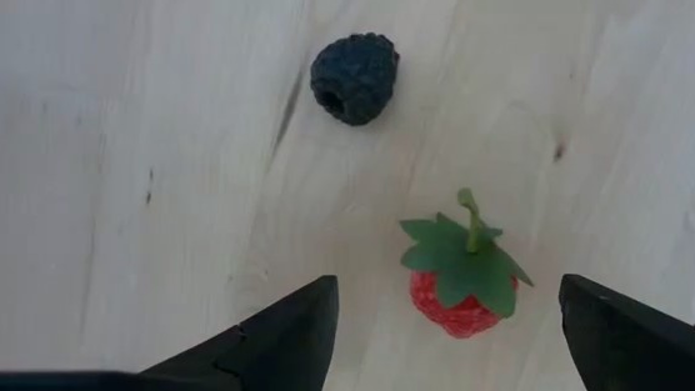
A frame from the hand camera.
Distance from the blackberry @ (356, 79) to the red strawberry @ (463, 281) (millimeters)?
About 65 millimeters.
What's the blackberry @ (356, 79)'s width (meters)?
About 0.029 meters.
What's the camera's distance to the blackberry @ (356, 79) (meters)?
About 0.114 meters.
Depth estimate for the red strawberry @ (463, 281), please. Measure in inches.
About 4.5 inches.
